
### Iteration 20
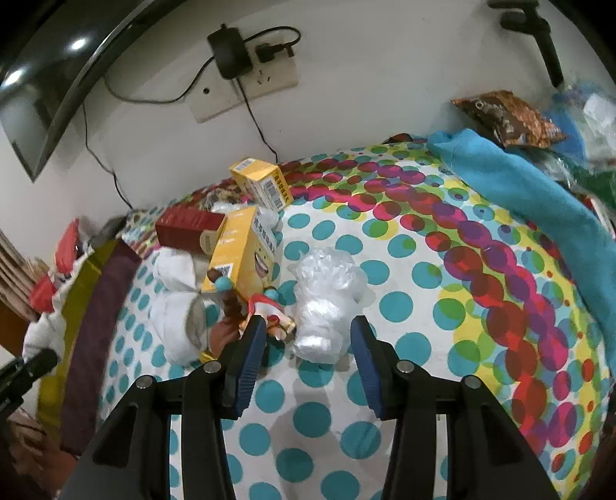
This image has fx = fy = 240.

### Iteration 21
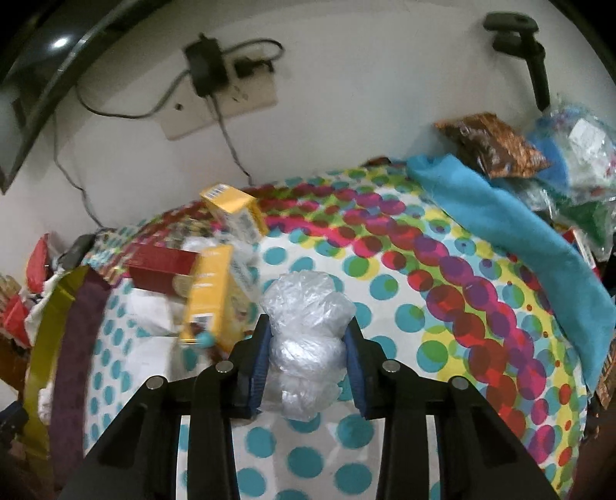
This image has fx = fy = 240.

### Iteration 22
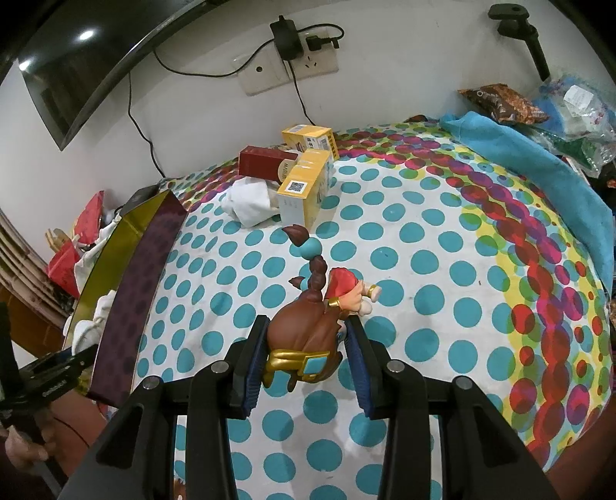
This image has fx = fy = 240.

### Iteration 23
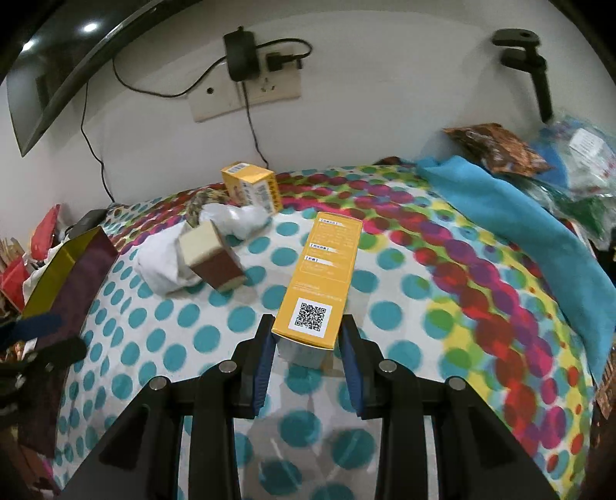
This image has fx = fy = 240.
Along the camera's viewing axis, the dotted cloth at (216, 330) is 173 millimetres out.
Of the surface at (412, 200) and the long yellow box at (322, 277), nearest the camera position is the long yellow box at (322, 277).
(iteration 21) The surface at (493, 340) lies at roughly 134 millimetres from the camera.
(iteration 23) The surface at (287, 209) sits 275 millimetres from the camera.
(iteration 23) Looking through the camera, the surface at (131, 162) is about 348 millimetres away.
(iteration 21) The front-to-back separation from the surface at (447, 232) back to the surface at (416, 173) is 44 millimetres.
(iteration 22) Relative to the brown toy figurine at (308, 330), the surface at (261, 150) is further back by 141 millimetres.
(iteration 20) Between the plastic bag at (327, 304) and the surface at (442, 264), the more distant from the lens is the surface at (442, 264).
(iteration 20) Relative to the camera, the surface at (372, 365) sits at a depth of 73 millimetres.
